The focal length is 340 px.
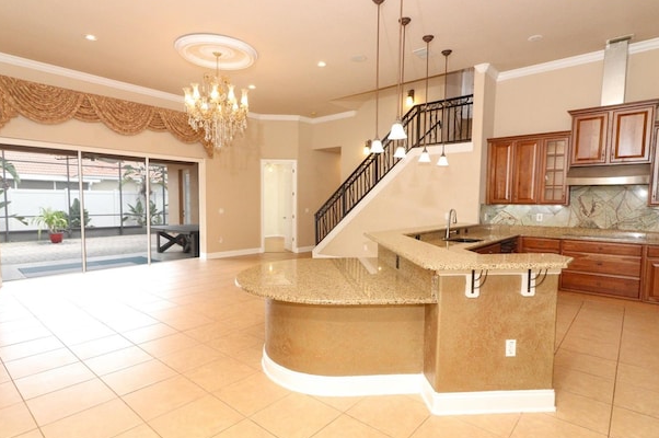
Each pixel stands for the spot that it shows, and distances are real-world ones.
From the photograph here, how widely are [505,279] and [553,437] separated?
0.98m

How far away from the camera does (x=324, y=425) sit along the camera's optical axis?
7.30ft

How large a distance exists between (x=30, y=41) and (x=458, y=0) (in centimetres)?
561

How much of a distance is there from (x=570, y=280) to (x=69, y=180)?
27.7 feet

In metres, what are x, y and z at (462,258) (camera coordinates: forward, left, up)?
(2.35, -0.91, -0.27)

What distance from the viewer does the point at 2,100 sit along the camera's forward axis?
5.04 metres

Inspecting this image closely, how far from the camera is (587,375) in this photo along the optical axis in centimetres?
287

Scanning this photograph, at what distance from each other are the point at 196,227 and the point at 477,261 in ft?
23.8

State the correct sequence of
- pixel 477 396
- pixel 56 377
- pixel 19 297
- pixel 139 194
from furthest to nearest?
1. pixel 139 194
2. pixel 19 297
3. pixel 56 377
4. pixel 477 396

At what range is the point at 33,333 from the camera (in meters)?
3.63

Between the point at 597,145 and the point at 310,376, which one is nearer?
the point at 310,376

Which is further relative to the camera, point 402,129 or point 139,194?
point 139,194

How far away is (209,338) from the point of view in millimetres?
3561

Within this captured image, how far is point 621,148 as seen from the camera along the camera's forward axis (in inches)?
186

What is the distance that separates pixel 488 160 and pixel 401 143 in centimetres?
192

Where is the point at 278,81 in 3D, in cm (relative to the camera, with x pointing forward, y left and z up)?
(634, 94, 254)

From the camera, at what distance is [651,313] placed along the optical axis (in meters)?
4.24

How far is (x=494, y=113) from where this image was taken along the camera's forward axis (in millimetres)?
6088

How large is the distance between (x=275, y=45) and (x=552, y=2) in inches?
133

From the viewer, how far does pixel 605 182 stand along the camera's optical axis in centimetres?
481

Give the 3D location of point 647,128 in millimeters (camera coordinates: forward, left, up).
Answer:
(4540, -4167, 1183)

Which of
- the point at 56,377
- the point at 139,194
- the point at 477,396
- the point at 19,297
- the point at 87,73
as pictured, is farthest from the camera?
the point at 139,194

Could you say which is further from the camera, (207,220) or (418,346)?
(207,220)
